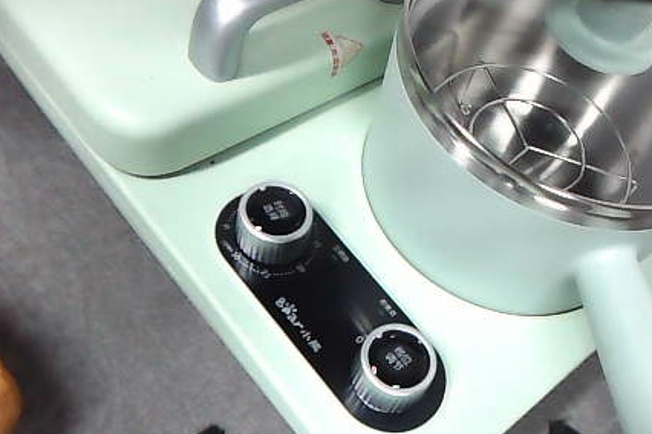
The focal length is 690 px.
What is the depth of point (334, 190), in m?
0.344
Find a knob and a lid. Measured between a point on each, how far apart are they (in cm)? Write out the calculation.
Knob: at (273, 208), depth: about 30.5 cm
Lid: at (596, 109), depth: about 34.2 cm
Gap in the image plane: about 16.3 cm
Depth gap = 34.2 - 30.5 = 3.7 cm
Distance = sqrt(gap in the image plane^2 + depth gap^2) = sqrt(16.3^2 + 3.7^2) = 16.7 cm
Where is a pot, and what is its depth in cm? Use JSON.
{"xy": [551, 132], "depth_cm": 35.0}
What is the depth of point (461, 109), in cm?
36.0
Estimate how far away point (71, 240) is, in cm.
35.9
